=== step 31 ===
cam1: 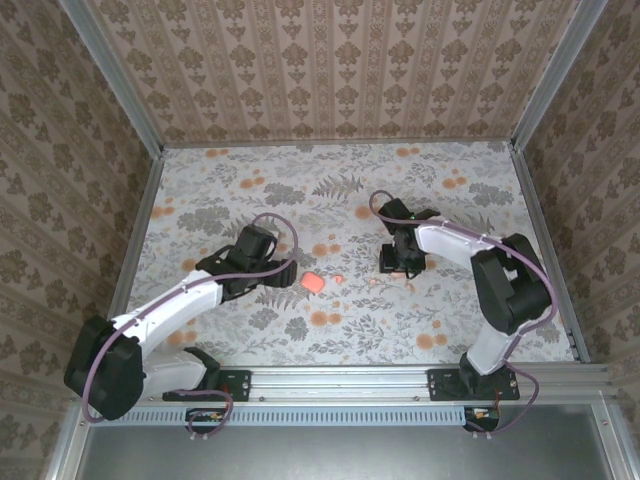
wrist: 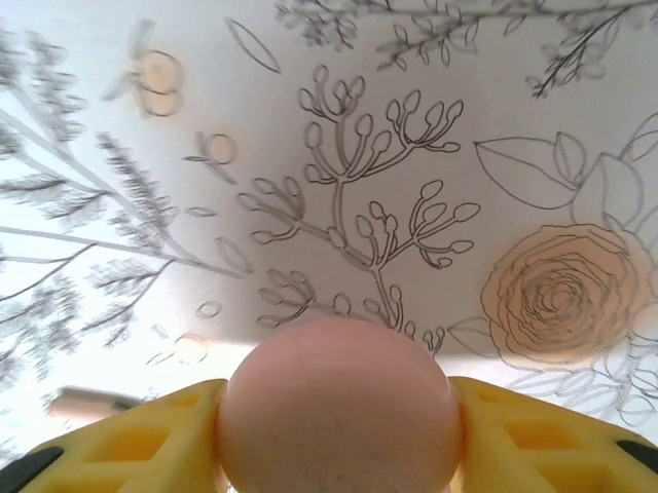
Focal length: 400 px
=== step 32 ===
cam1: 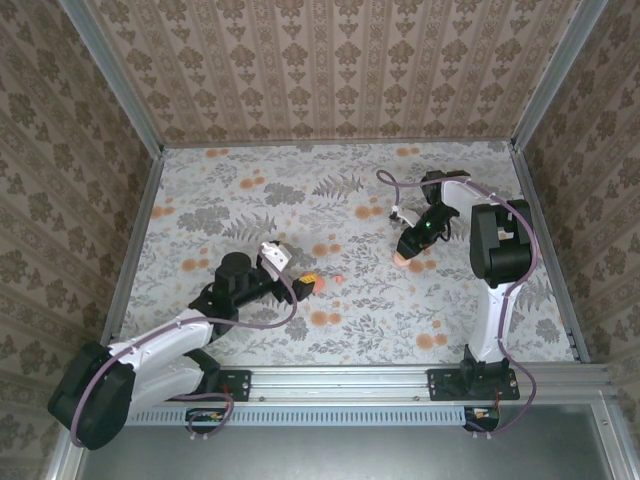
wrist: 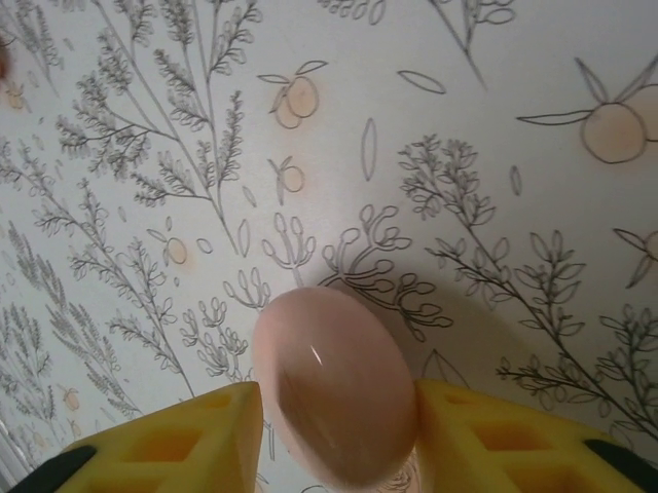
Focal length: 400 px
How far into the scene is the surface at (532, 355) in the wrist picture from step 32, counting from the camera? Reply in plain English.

Its depth is about 8.9cm.

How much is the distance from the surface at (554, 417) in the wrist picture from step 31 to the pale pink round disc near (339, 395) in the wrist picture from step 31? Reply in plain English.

Around 3.8cm, point to point.

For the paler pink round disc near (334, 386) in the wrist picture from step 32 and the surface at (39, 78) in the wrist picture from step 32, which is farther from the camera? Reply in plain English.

It would be the surface at (39, 78) in the wrist picture from step 32.

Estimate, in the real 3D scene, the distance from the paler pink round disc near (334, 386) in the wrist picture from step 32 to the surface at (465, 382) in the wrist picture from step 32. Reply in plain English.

Just about 3.7cm.

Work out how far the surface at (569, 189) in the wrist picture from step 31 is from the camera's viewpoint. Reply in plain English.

The surface at (569, 189) in the wrist picture from step 31 sits about 9.0cm away.

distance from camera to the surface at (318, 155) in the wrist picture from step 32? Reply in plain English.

Looks like 10.1cm.

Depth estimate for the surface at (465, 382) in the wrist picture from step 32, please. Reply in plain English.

I'd say 9.9cm.

